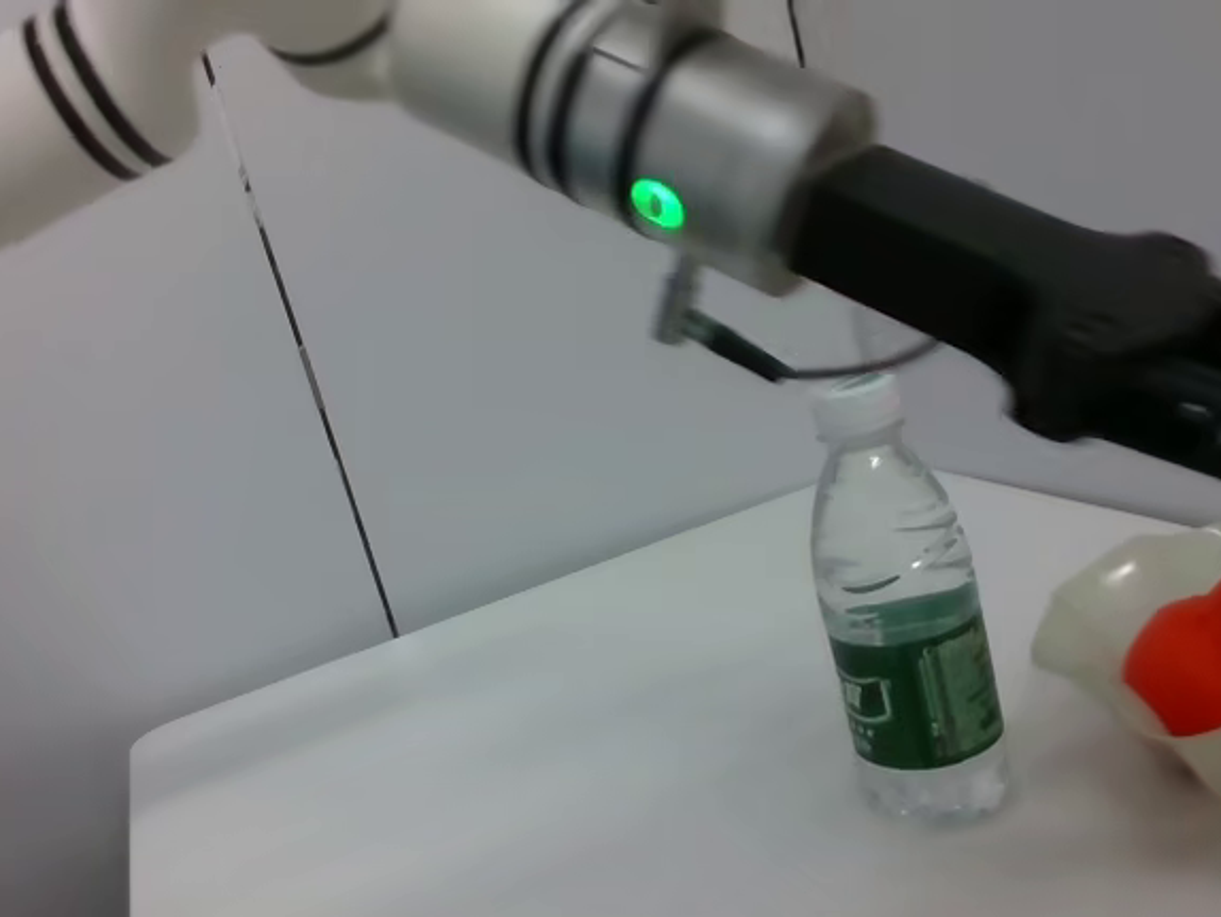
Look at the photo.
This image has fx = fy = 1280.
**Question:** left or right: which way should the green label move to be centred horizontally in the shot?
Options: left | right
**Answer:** left

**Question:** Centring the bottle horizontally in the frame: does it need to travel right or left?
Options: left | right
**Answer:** left

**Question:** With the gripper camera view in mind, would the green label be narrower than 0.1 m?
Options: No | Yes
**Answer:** Yes

